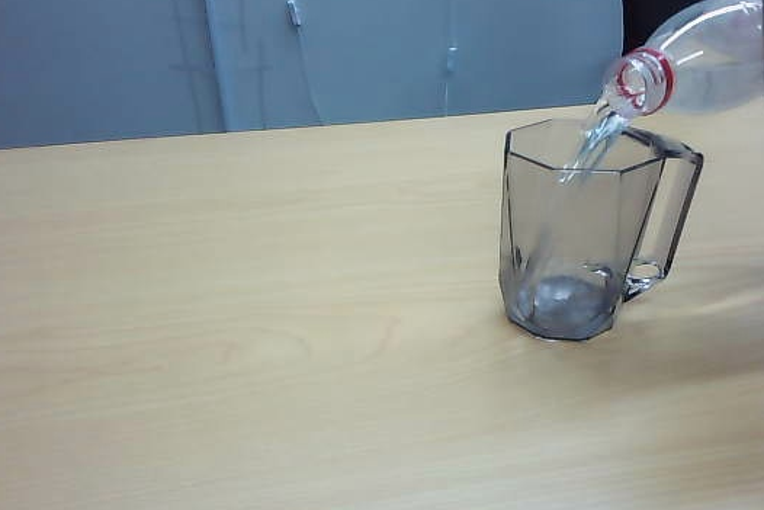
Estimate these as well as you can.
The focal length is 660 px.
the mug width (real) (m):
0.10
the mug range from camera (m):
0.32
